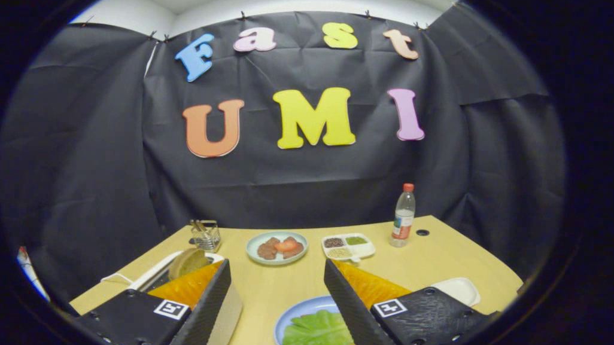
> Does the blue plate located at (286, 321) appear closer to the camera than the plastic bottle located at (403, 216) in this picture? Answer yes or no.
Yes
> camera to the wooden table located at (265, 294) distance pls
36.0 cm
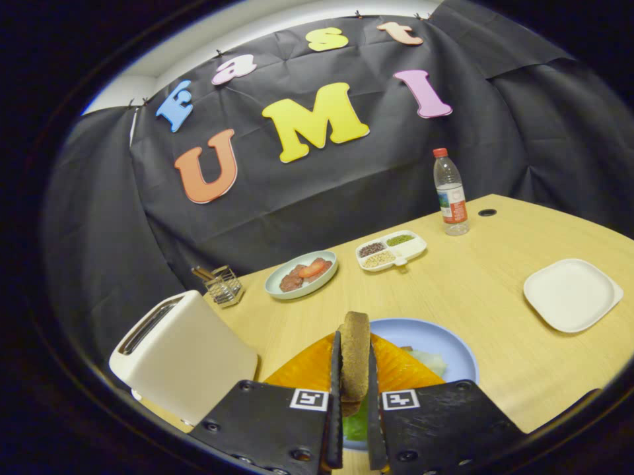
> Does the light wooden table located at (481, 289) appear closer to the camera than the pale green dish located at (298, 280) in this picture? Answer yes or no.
Yes
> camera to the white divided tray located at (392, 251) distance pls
47.7 cm
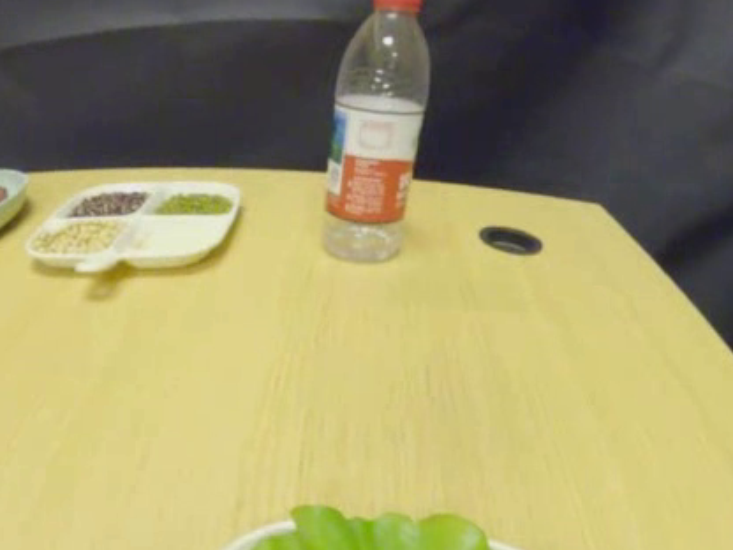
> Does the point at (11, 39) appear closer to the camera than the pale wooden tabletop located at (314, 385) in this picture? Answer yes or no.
No
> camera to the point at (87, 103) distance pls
69.8 cm
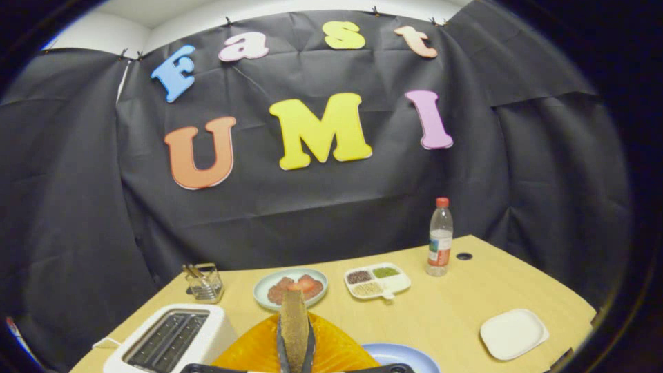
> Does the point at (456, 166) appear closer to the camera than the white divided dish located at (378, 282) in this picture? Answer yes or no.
No
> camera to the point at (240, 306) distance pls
45.6 cm
